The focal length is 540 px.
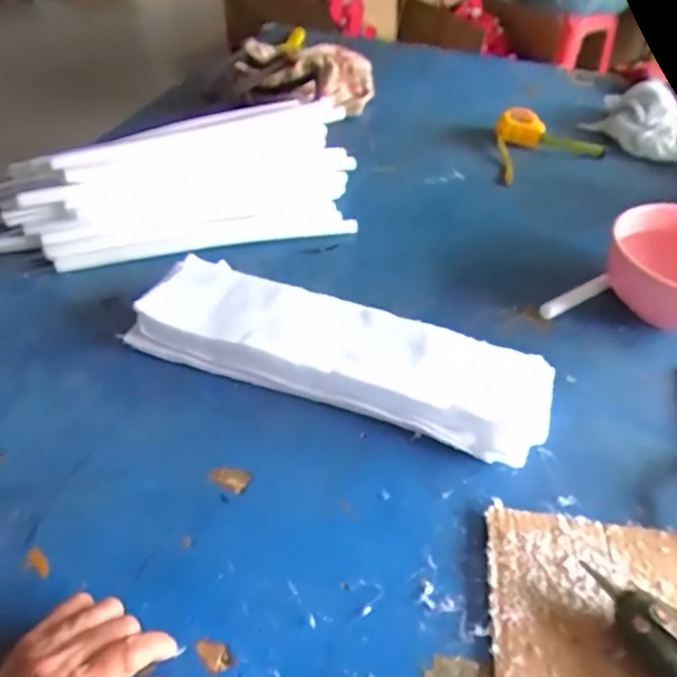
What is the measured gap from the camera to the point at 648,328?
553 millimetres

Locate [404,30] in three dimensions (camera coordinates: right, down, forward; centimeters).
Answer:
(22.3, -103.6, 182.5)

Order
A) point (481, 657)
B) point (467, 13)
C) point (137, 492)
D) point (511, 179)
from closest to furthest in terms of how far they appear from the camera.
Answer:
1. point (481, 657)
2. point (137, 492)
3. point (511, 179)
4. point (467, 13)

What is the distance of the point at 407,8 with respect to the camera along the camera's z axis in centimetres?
173.0

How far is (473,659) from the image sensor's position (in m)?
0.329

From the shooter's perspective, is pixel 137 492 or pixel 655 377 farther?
pixel 655 377

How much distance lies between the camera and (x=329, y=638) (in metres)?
0.339

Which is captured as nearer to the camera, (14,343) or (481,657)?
(481,657)

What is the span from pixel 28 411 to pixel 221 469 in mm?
183

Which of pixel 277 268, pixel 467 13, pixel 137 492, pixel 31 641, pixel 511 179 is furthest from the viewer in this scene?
pixel 467 13

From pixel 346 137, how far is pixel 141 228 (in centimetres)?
32.3

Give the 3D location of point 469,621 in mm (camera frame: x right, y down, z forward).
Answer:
(83, 180, 345)

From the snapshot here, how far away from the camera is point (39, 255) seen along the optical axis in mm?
605

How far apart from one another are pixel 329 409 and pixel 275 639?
17.9cm

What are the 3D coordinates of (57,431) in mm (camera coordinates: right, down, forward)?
(-234, 78, 451)

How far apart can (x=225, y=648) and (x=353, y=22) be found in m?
1.819

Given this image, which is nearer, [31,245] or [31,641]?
[31,641]

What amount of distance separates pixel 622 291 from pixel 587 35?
6.334 feet

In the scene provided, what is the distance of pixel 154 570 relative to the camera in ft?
1.210

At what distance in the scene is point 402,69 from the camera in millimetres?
911

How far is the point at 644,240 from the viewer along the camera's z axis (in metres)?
0.538

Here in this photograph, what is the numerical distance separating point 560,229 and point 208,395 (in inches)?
18.16

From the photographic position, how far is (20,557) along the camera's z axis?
1.211 ft
